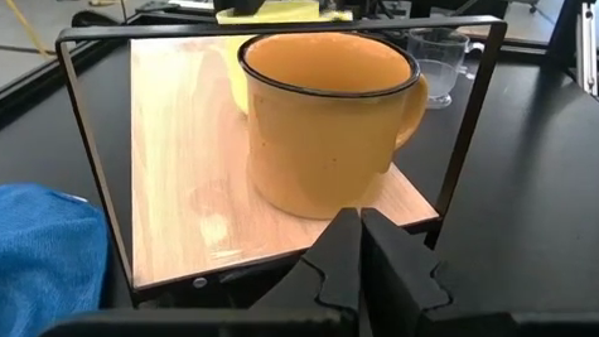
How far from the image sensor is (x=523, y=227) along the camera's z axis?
13.46 inches

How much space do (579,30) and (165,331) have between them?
77.3 centimetres

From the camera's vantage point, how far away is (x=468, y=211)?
356 millimetres

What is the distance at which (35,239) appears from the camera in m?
0.28

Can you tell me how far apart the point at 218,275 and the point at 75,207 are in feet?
0.51

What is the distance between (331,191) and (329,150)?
31 mm

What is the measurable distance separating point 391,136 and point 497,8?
74.4 cm

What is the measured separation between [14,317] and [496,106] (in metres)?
0.54

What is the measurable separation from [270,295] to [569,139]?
0.52 m

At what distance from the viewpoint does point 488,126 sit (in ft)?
1.59

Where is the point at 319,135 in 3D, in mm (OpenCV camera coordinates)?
(12, -19, 230)

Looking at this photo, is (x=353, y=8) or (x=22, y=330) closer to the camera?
(x=22, y=330)

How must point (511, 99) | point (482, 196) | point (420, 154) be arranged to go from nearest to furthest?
point (482, 196) → point (420, 154) → point (511, 99)

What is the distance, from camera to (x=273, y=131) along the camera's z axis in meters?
0.24

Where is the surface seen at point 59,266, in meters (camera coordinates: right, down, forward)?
(-0.155, 0.064, 0.274)

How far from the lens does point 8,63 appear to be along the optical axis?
286.0 cm

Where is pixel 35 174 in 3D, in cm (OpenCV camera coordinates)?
(-23.7, 0.5, 37.8)

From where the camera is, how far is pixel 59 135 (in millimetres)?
435

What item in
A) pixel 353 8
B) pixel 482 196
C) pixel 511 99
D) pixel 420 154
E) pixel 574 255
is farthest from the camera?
pixel 353 8

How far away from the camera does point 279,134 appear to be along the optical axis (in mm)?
238

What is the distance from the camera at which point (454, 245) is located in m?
0.32

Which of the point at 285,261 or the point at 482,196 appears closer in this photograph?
the point at 285,261

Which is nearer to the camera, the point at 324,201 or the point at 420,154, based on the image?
the point at 324,201
